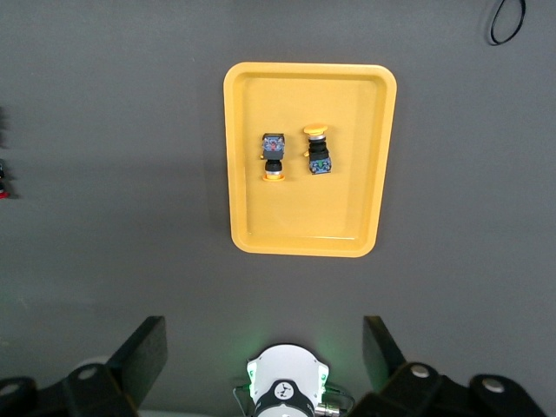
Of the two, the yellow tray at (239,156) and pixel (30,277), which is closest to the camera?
The yellow tray at (239,156)
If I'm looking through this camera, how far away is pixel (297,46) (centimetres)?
52.1 centimetres
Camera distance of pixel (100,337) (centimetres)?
79.5 centimetres
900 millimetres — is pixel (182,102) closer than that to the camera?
Yes
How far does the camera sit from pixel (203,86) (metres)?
0.554 metres
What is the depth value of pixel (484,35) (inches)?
19.6 inches
